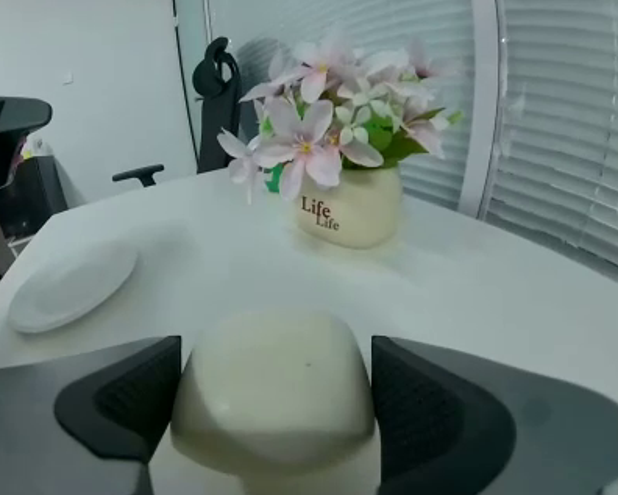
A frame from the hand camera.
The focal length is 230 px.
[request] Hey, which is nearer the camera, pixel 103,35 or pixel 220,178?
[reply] That would be pixel 220,178.
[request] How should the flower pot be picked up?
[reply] Grip it gently by the sides of the pot, keeping clear of the petals.
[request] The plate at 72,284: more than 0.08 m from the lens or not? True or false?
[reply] True.
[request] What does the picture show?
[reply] A gripper holds a smooth, pale, rounded object over a white table with a white plate and a pot of pink flowers.
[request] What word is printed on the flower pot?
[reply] Life
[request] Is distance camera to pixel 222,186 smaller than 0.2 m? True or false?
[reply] False.
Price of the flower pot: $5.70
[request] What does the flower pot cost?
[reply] $5.70
